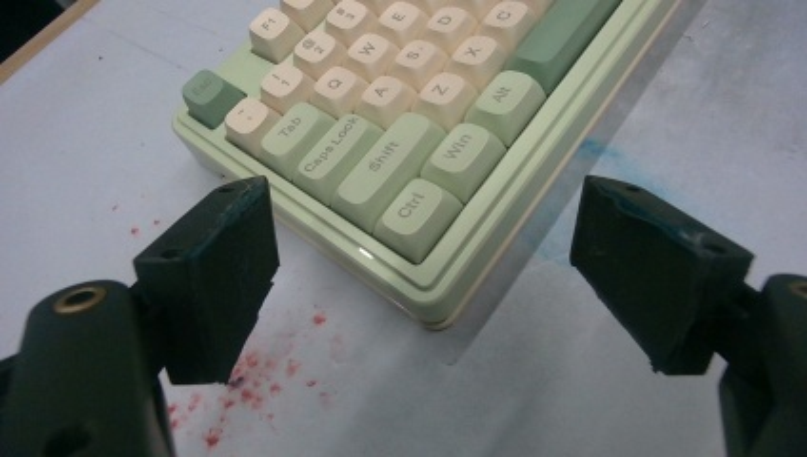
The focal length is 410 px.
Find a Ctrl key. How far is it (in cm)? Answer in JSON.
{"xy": [421, 214], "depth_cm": 11.7}
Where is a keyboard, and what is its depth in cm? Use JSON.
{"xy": [408, 109], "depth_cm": 14.2}
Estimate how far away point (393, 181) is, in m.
0.126
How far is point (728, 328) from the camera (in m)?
0.071
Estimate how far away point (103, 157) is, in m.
0.224
